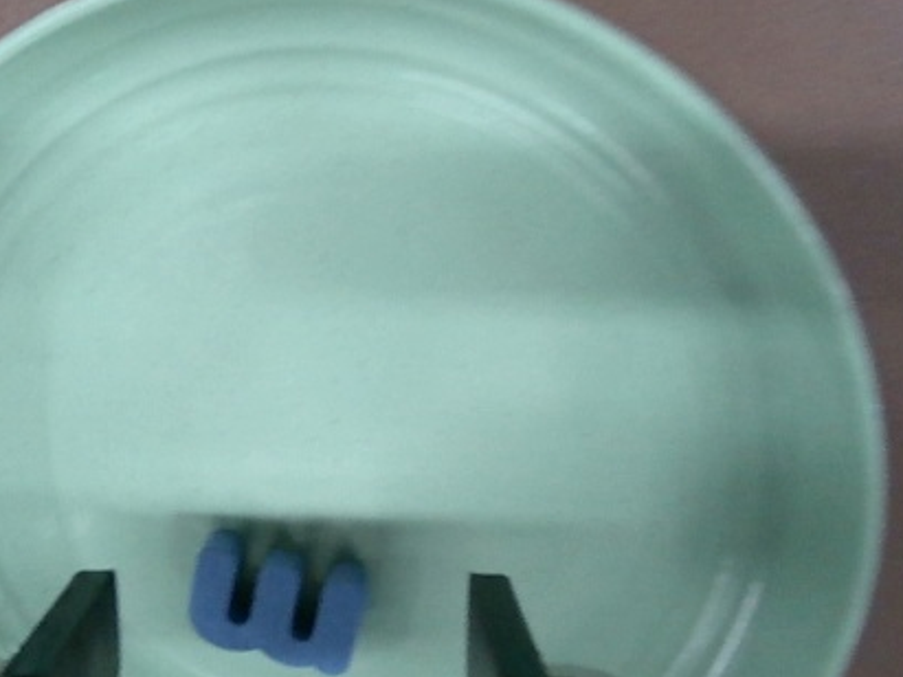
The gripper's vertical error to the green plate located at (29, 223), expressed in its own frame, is 0.081 m up.
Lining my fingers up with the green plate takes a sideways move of 0.052 m left.
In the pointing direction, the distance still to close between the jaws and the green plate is 0.011 m.
